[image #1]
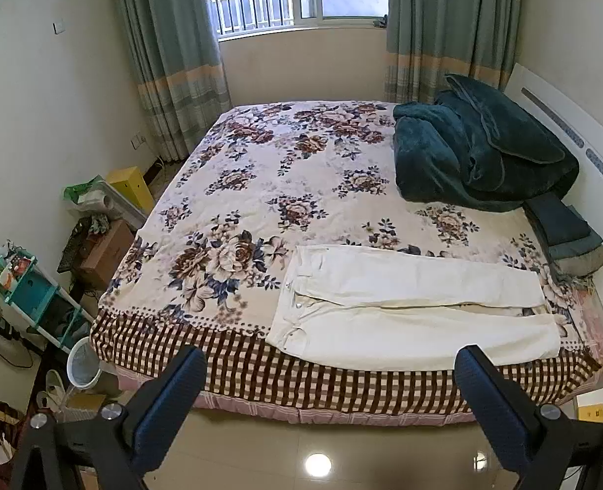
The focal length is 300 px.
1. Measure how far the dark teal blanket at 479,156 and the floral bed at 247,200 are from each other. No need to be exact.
0.93 metres
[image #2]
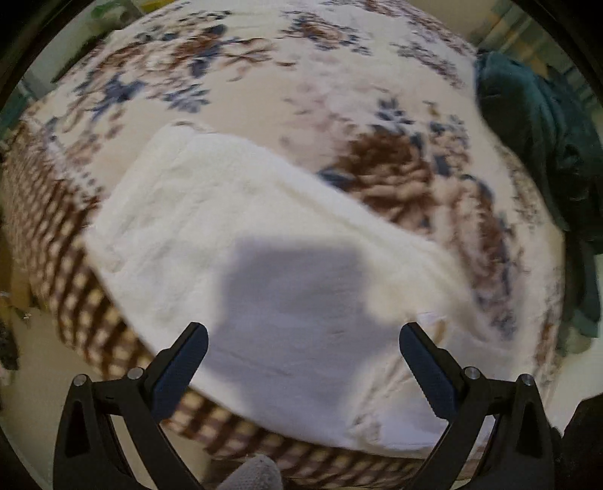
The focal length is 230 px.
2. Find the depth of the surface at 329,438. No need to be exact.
0.18 metres
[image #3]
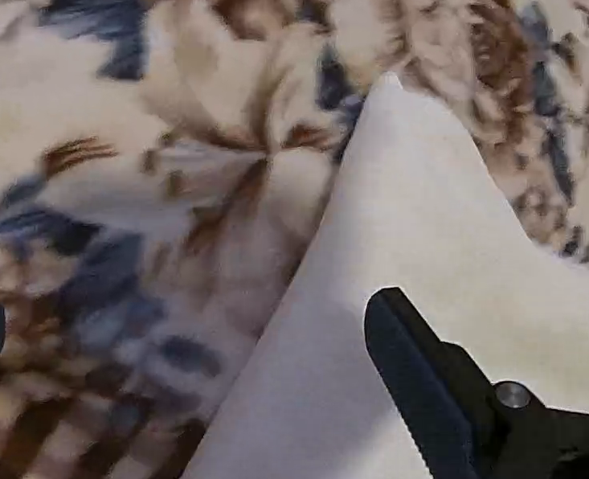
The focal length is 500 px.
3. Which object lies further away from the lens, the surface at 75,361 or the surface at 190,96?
the surface at 190,96
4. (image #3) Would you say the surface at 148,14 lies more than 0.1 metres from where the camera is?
yep
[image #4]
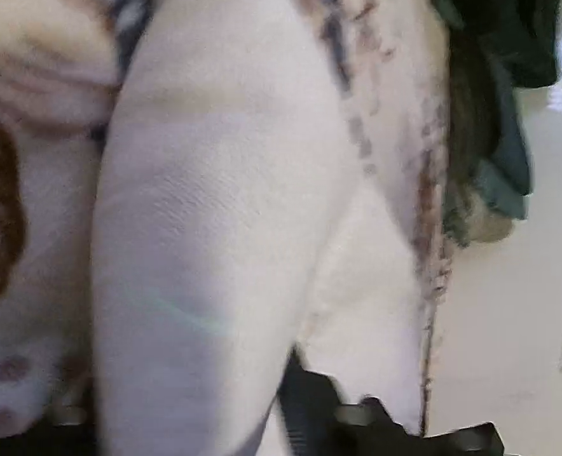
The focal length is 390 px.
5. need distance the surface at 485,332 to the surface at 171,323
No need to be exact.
0.84 metres
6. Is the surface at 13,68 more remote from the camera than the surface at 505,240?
nope
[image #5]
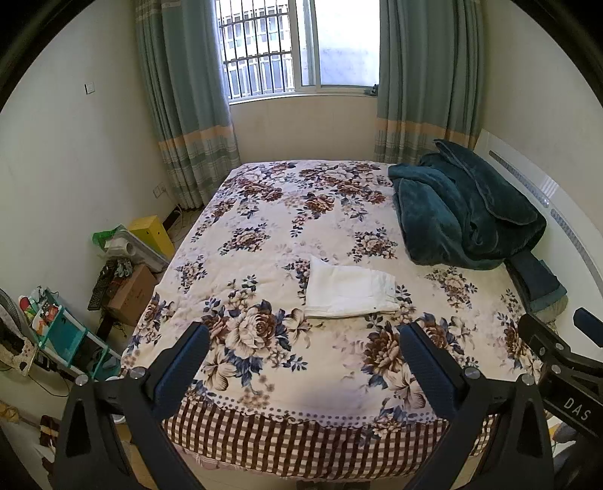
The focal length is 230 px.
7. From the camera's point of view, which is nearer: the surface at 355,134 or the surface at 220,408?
the surface at 220,408
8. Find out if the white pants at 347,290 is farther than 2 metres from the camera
nope
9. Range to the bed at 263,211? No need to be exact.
1.19 metres
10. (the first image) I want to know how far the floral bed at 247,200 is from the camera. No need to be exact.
1.21 metres
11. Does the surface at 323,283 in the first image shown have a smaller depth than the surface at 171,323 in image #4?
nope
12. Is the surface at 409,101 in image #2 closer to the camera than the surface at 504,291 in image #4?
yep
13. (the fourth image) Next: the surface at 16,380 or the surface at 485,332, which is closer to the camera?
the surface at 16,380
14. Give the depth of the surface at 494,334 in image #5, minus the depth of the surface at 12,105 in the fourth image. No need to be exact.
0.53 metres
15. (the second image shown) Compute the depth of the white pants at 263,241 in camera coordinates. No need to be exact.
0.21 metres
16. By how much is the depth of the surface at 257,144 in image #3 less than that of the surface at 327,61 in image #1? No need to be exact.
1.57 metres
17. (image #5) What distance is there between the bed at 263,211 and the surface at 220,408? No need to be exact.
0.94 metres
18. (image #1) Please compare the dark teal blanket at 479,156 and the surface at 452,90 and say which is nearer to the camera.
the dark teal blanket at 479,156
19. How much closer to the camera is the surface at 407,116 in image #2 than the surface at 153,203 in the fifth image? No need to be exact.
1.48 metres
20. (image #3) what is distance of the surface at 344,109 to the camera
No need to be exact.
0.25 metres
